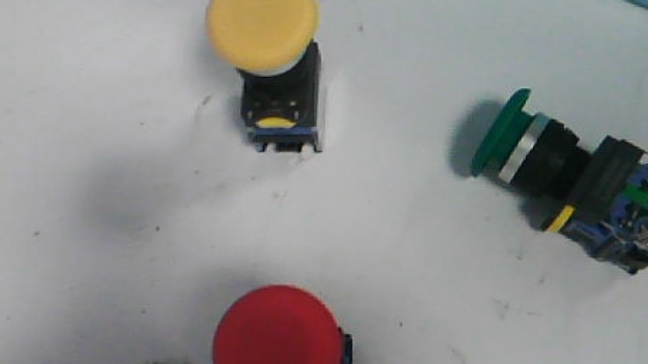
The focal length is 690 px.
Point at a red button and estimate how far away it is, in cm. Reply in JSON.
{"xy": [279, 343], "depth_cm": 20.1}
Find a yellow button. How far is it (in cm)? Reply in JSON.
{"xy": [263, 14], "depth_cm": 22.8}
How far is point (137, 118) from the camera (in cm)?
30.4
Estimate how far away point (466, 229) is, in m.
0.281
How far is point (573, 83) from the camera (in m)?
0.292
